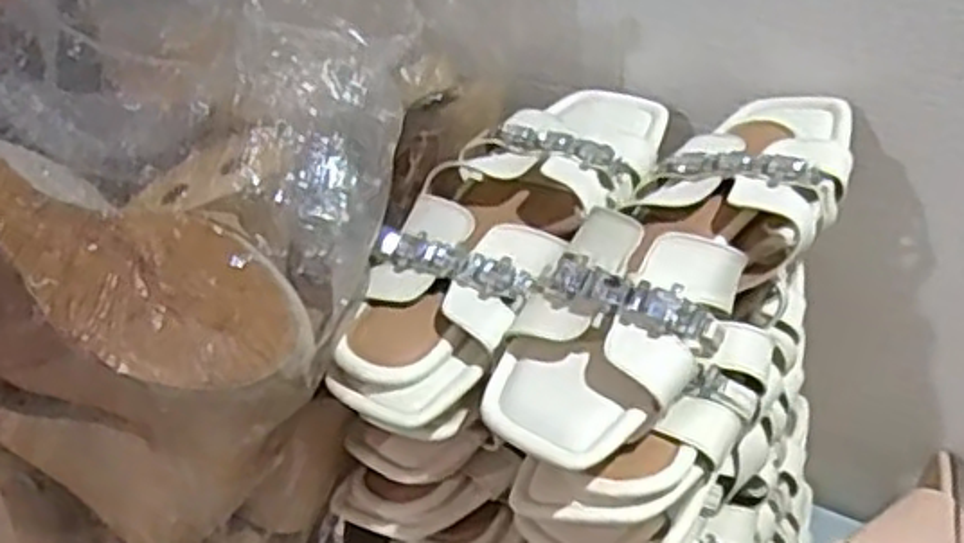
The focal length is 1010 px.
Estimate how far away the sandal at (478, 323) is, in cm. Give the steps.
Edges: (616, 91), (369, 422)
Physical size: about 21.9 cm
Apparent size = sqrt((616 - 369)^2 + (422 - 91)^2) = 413 px
Distance from the camera = focal length * physical size / apparent size = 1010 * 21.9 / 413 = 53.6 cm
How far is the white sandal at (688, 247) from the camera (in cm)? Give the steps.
Edges: (467, 171), (852, 171)
Physical size: about 18.4 cm
Apparent size = 852 - 467 = 385 px
Distance from the camera = focal length * physical size / apparent size = 1010 * 18.4 / 385 = 48.3 cm
